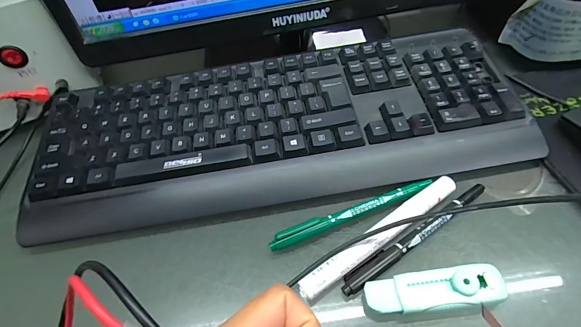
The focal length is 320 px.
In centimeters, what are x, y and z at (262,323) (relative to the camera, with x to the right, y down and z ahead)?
(-1.3, 7.2, 14.4)

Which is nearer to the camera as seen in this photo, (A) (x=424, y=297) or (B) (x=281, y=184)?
(A) (x=424, y=297)

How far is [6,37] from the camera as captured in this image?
0.955 feet

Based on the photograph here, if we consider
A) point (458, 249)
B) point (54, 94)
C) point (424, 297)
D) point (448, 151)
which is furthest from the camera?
point (54, 94)

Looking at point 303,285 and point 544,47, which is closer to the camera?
point 303,285

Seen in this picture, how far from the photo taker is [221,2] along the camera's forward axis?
29.7 cm

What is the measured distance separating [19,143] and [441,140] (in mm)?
411

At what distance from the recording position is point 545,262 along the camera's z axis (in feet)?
0.72

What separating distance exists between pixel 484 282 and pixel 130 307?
202mm

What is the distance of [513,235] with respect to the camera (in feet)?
0.77

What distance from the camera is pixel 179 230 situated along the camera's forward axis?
0.871 feet

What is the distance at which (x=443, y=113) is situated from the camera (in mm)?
273

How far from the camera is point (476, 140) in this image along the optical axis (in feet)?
0.89

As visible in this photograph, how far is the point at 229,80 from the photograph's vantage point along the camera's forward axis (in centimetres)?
31.4

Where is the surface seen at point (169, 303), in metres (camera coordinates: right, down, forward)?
(-0.086, 0.099, 0.227)

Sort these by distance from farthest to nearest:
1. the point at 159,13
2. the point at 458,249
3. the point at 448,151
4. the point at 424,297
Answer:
the point at 159,13 > the point at 448,151 > the point at 458,249 > the point at 424,297

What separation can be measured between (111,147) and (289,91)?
166 mm

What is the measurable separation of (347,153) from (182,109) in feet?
0.51

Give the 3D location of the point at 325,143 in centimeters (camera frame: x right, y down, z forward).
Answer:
(2.9, -1.7, 26.9)

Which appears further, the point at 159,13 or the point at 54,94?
the point at 54,94

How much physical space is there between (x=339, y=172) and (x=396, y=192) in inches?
1.87

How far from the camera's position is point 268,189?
26.1 cm

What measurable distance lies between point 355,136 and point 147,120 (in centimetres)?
18.9
